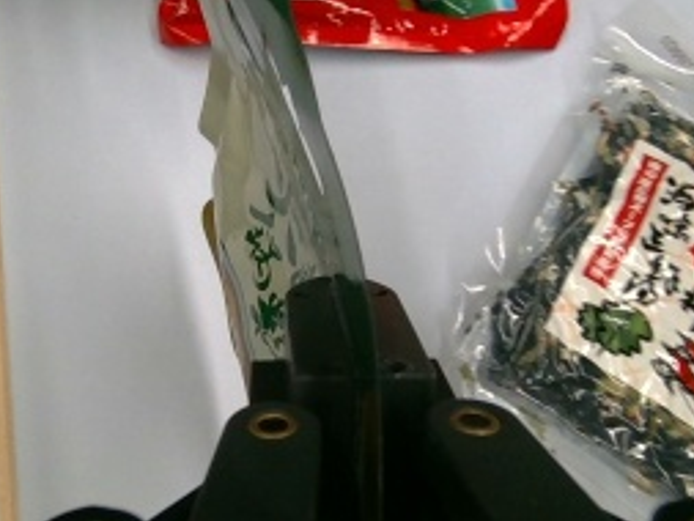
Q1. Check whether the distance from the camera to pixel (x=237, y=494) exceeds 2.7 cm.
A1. yes

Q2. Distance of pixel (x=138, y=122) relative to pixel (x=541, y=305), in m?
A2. 0.214

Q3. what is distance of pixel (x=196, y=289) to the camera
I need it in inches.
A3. 10.9

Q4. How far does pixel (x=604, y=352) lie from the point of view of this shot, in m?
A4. 0.281

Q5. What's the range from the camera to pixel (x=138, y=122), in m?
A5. 0.294

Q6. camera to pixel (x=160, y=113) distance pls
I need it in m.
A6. 0.297

